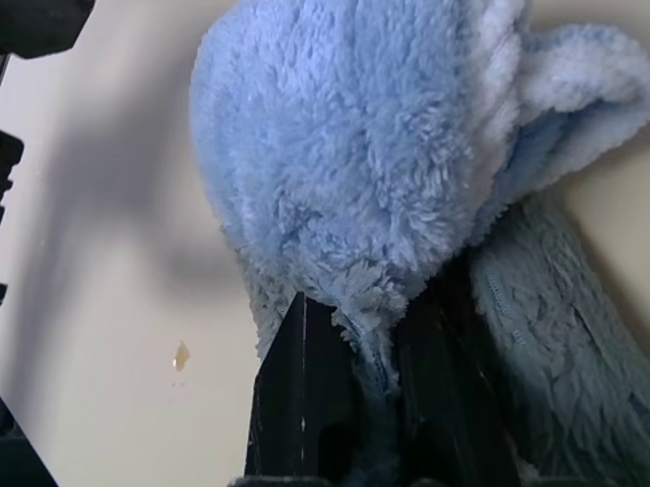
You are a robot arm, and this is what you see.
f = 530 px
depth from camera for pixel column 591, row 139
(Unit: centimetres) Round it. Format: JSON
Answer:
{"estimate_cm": 10}
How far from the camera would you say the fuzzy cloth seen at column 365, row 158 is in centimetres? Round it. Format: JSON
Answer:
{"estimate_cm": 9}
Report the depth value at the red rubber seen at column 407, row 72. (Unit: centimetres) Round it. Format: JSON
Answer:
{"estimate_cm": null}
